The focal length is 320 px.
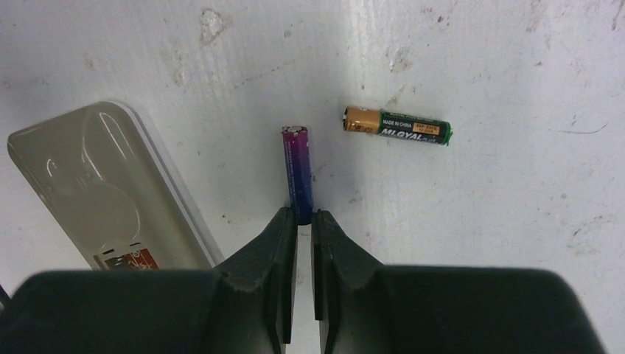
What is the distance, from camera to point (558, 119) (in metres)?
0.13

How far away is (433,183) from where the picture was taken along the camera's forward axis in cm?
14.5

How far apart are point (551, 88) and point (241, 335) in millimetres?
148

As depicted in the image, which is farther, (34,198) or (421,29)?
(34,198)

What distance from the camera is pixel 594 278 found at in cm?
16.8

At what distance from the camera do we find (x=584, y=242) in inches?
6.25

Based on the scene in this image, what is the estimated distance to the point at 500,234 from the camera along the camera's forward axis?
15.7 cm

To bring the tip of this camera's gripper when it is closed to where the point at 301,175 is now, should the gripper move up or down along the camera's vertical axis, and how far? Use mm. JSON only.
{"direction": "up", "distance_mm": 18}

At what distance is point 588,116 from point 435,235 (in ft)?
0.27

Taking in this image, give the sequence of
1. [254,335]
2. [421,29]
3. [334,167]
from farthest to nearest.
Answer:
[334,167] > [421,29] > [254,335]

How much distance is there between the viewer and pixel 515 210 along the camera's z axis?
15.1 cm

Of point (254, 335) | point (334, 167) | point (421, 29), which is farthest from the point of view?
point (334, 167)

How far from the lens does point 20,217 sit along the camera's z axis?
0.15m

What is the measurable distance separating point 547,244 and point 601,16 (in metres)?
0.10

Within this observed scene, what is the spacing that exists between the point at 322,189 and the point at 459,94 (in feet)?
0.23

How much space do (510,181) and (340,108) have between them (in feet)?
0.28

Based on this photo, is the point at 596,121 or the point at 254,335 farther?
the point at 596,121

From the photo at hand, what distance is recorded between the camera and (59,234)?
0.508ft

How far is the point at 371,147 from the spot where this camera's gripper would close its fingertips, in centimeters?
4.4

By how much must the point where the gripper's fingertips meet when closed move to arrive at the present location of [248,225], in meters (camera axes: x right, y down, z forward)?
(-0.026, 0.005, 0.004)

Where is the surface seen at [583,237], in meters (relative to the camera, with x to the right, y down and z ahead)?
(0.136, 0.031, 0.158)

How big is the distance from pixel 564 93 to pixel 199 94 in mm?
149

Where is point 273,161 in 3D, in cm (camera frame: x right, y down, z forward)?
(-1.6, -0.7, 14.1)

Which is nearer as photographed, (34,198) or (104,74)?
(104,74)

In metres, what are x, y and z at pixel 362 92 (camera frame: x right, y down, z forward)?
(0.021, -0.034, 0.129)

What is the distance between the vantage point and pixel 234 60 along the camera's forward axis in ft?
0.41

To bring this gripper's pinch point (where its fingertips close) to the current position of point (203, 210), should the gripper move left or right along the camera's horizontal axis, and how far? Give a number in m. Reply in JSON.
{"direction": "left", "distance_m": 0.047}
